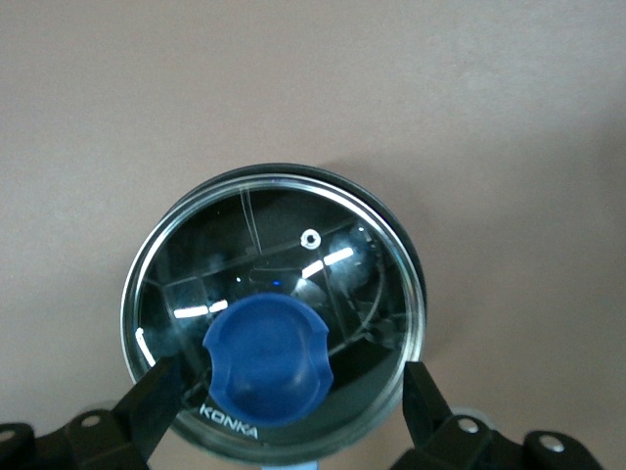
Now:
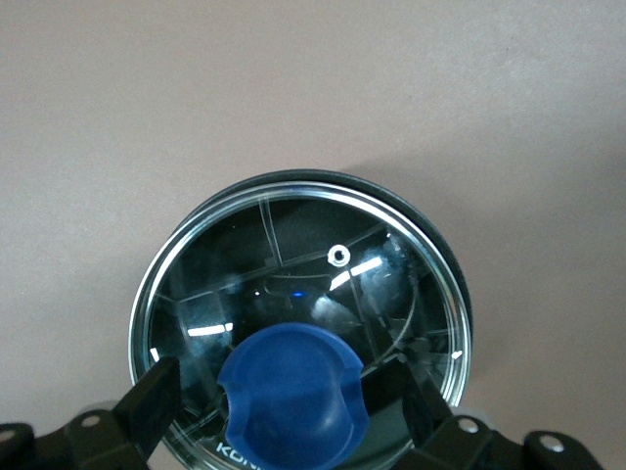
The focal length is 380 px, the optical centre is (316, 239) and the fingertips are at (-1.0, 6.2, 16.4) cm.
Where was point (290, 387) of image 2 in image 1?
[265, 350]
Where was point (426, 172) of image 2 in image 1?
[393, 170]
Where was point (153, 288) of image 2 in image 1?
[141, 273]
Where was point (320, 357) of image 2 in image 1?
[292, 323]
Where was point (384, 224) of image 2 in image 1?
[353, 215]
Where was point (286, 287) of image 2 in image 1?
[266, 277]
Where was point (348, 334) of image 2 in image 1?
[318, 311]
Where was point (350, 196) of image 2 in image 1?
[322, 188]
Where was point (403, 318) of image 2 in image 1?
[370, 302]
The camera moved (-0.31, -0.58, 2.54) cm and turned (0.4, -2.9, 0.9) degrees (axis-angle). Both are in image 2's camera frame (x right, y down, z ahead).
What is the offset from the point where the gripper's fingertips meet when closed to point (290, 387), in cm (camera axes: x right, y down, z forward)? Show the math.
Same point in image 1: (265, 350)
Lens distortion: small
Corrected for the turn = (265, 350) rotated by (-0.4, 2.9, -0.9) degrees = (286, 353)
Parallax in y = 353 − 387 = -34 px
Pixels from centre = 353 − 239 = 114 px
Depth = (focal length × move down − pixels from centre × move ahead) / parallax = (380 × (-0.58) − 114 × 2.54) / (-34) = (-220.4 − 289.56) / (-34) = -509.96 / (-34) = 15.0 cm
Right of the camera = (x − centre x) × depth / focal length = (290 − 316) × 15.0 / 380 = -1.0 cm
Down from the camera = (y − centre y) × depth / focal length = (387 − 239) × 15.0 / 380 = 5.8 cm
Offset = (right, down, depth) − fingertips = (-1.0, 5.8, 15.0) − (-1.0, 6.2, 16.4) = (0.0, -0.4, -1.4) cm
Between the fingers? yes
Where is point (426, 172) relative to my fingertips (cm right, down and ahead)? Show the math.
Same point in image 1: (393, 170)
Lens distortion: small
Corrected for the turn = (393, 170) rotated by (-0.4, 2.9, -0.9) degrees = (412, 171)
Parallax in x = 412 − 426 = -14 px
Pixels from centre = 412 − 316 = 96 px
Depth = (focal length × move right − pixels from centre × move ahead) / parallax = (380 × (-0.31) − 96 × 2.54) / (-14) = (-117.8 − 243.84) / (-14) = -361.64 / (-14) = 25.8 cm
Right of the camera = (x − centre x) × depth / focal length = (426 − 316) × 25.8 / 380 = 7.5 cm
Down from the camera = (y − centre y) × depth / focal length = (172 − 239) × 25.8 / 380 = -4.5 cm
Offset = (right, down, depth) − fingertips = (7.5, -4.5, 25.8) − (-1.0, 6.2, 16.4) = (8.5, -10.7, 9.4) cm
Between the fingers? no
